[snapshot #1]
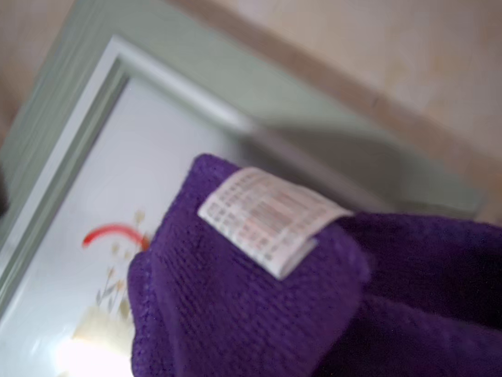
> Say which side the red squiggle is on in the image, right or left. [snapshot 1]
Left
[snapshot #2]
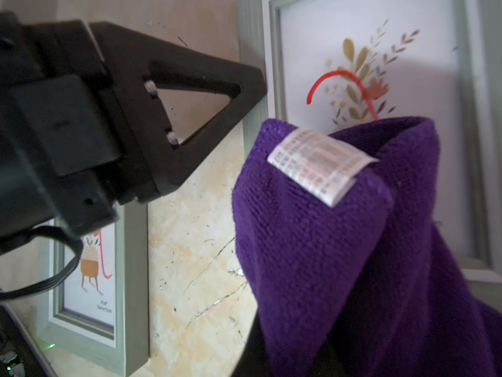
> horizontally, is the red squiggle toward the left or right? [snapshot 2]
Right
